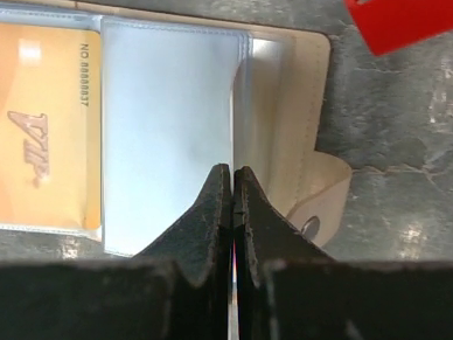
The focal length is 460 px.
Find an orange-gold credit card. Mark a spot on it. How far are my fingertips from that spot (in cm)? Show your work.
Where the fingertips would meet: pixel (231, 178), depth ≈ 14.9 cm
Orange-gold credit card: pixel (32, 76), depth ≈ 17.7 cm
Forward = object depth - fingertip depth = 17.7 - 14.9 = 2.8 cm
Right of the fingertips ≈ -7.8 cm
Down from the fingertips ≈ -3.6 cm
Distance = sqrt(forward^2 + right^2 + down^2) = sqrt(2.8^2 + (-7.8)^2 + (-3.6)^2) = 9.0 cm
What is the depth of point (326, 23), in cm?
15.7
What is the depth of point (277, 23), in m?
0.162
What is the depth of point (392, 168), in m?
0.162
